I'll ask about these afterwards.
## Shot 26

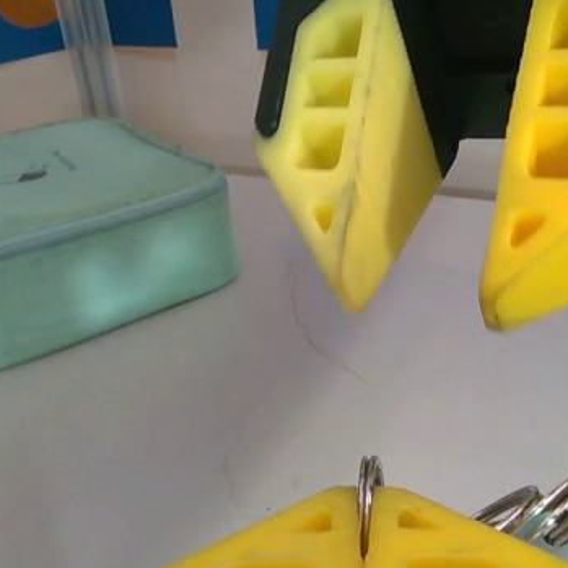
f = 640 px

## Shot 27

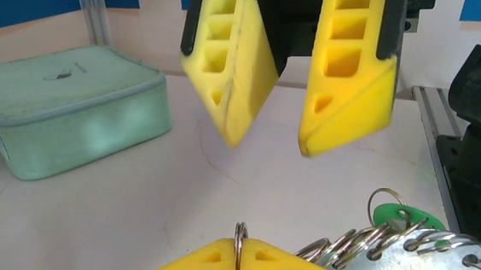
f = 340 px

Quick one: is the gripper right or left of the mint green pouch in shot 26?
right

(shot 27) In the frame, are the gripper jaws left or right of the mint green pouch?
right

